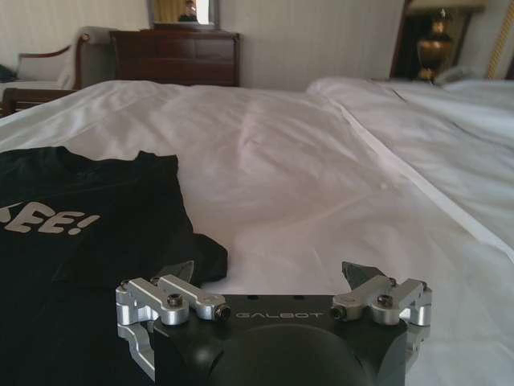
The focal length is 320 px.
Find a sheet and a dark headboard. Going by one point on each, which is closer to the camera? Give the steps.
Sheet: pixel (284, 182), depth ≈ 54.2 cm
Dark headboard: pixel (181, 56), depth ≈ 281.9 cm
Compare the depths: 54.2 < 281.9
Answer: sheet
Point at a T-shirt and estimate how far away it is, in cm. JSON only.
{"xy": [88, 225], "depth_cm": 40.2}
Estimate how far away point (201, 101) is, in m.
1.100
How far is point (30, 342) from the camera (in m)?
0.255
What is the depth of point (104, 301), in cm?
29.4
